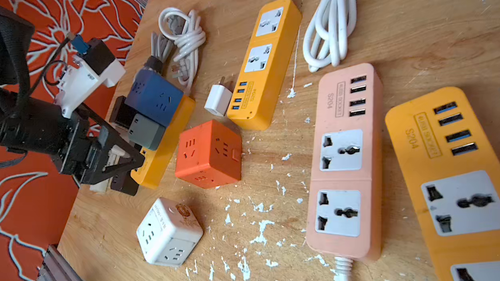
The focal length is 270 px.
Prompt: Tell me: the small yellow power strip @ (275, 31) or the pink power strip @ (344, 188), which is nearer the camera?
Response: the pink power strip

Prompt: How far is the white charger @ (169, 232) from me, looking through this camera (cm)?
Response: 31.2 cm

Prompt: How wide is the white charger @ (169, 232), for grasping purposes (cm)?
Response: 7.1 cm

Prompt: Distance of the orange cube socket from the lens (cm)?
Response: 30.6 cm

